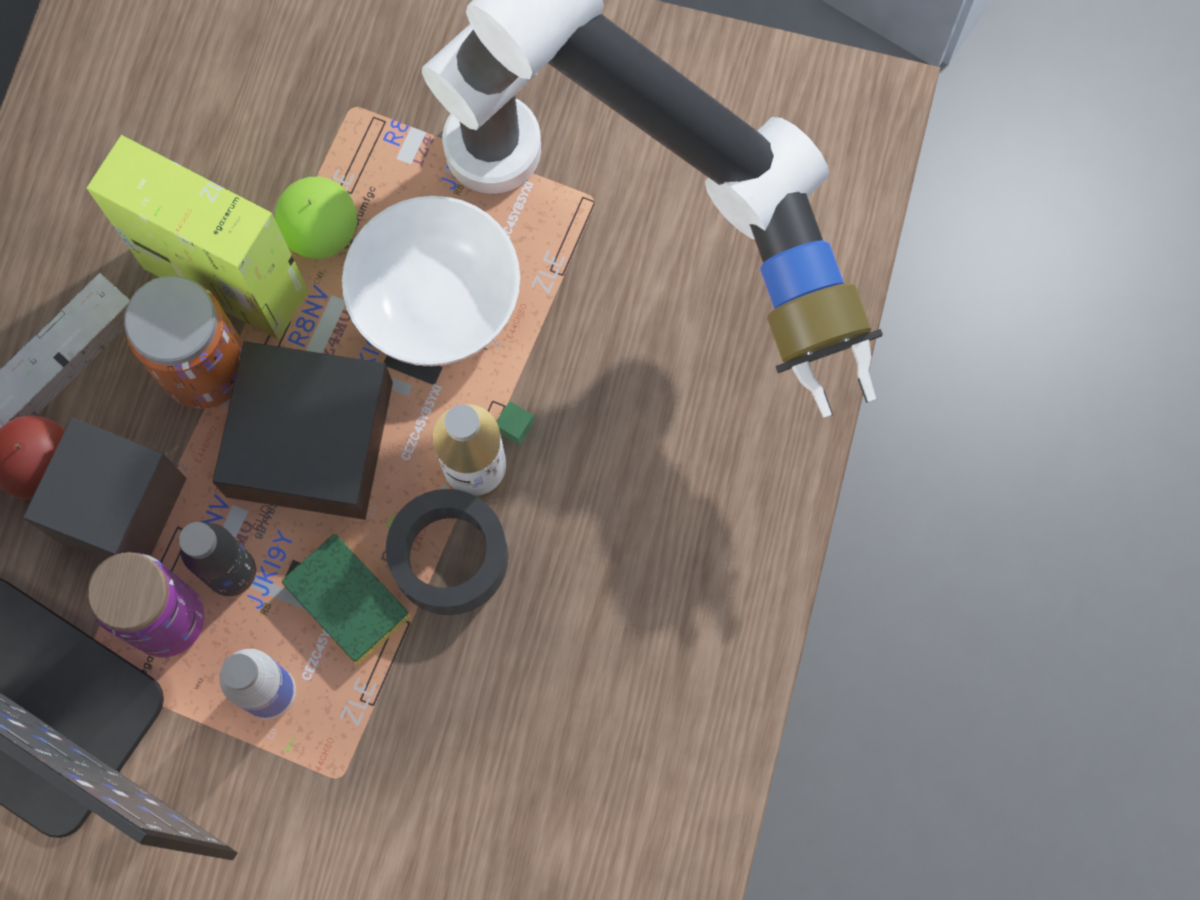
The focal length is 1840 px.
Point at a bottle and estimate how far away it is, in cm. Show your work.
Position in the image: (217, 558)
Endpoints: (199, 577), (234, 537)
Apparent span = sqrt((234 - 199)^2 + (577 - 537)^2) = 53 px
Physical span ≈ 4.7 cm
Distance from the camera = focal length * physical span / apparent span = 1840 * 4.7 / 53 = 163.2 cm
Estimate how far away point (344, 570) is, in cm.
172.6
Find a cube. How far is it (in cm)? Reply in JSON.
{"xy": [515, 423], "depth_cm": 176.0}
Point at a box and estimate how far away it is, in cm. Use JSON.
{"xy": [200, 235], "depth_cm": 161.7}
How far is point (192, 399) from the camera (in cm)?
175.7
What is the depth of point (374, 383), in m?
1.73
